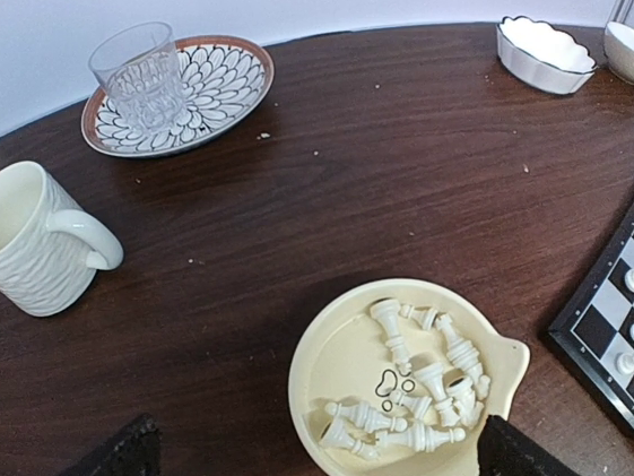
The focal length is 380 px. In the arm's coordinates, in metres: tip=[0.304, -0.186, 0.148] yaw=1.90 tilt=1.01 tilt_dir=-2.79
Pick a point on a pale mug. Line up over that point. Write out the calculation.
Pale mug: pixel (28, 236)
Going straight down, the gripper lands at: (325, 454)
Gap right in the image: about -0.196 m
Gap up in the image: about 0.107 m
Image right, in the arm's axes = (cos(yaw), sin(yaw)) = (cos(1.90), sin(1.90)) = (-0.323, 0.946)
Image up, in the arm's axes = (-sin(yaw), cos(yaw)) = (-0.946, -0.323)
Move = gap right * image right + gap up * image up = -0.196 * (-0.323, 0.946) + 0.107 * (-0.946, -0.323) = (-0.038, -0.220) m
Goal = tip + move = (0.304, -0.186) + (-0.038, -0.220) = (0.266, -0.406) m
Length of the move = sqrt((-0.038)^2 + (-0.220)^2) = 0.223 m
Lined up to begin with (within 0.02 m)? 0.223 >= 0.02, so no
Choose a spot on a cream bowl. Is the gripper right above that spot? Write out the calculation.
Cream bowl: pixel (342, 358)
Going straight down, the gripper lands at: (325, 454)
Gap right in the image: about 0.011 m
Gap up in the image: about 0.060 m
Image right, in the arm's axes = (cos(yaw), sin(yaw)) = (cos(1.90), sin(1.90)) = (-0.323, 0.946)
Image up, in the arm's axes = (-sin(yaw), cos(yaw)) = (-0.946, -0.323)
Move = gap right * image right + gap up * image up = 0.011 * (-0.323, 0.946) + 0.060 * (-0.946, -0.323) = (-0.060, -0.009) m
Goal = tip + move = (0.304, -0.186) + (-0.060, -0.009) = (0.244, -0.195) m
Length of the move = sqrt((-0.060)^2 + (-0.009)^2) = 0.061 m
Lined up (within 0.02 m)? 0.061 >= 0.02, so no
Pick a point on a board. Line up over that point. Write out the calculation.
Board: pixel (589, 332)
Going straight down, the gripper lands at: (325, 454)
Gap right in the image: about 0.190 m
Gap up in the image: about 0.063 m
Image right, in the arm's axes = (cos(yaw), sin(yaw)) = (cos(1.90), sin(1.90)) = (-0.323, 0.946)
Image up, in the arm's axes = (-sin(yaw), cos(yaw)) = (-0.946, -0.323)
Move = gap right * image right + gap up * image up = 0.190 * (-0.323, 0.946) + 0.063 * (-0.946, -0.323) = (-0.121, 0.159) m
Goal = tip + move = (0.304, -0.186) + (-0.121, 0.159) = (0.183, -0.027) m
Length of the move = sqrt((-0.121)^2 + 0.159^2) = 0.200 m
Lined up to begin with (within 0.02 m)? 0.200 >= 0.02, so no
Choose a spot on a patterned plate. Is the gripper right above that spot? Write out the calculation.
Patterned plate: pixel (227, 72)
Going straight down, the gripper lands at: (325, 454)
Gap right in the image: about -0.109 m
Gap up in the image: about 0.367 m
Image right, in the arm's axes = (cos(yaw), sin(yaw)) = (cos(1.90), sin(1.90)) = (-0.323, 0.946)
Image up, in the arm's axes = (-sin(yaw), cos(yaw)) = (-0.946, -0.323)
Move = gap right * image right + gap up * image up = -0.109 * (-0.323, 0.946) + 0.367 * (-0.946, -0.323) = (-0.312, -0.222) m
Goal = tip + move = (0.304, -0.186) + (-0.312, -0.222) = (-0.008, -0.408) m
Length of the move = sqrt((-0.312)^2 + (-0.222)^2) = 0.383 m
Lined up (within 0.02 m)? 0.383 >= 0.02, so no
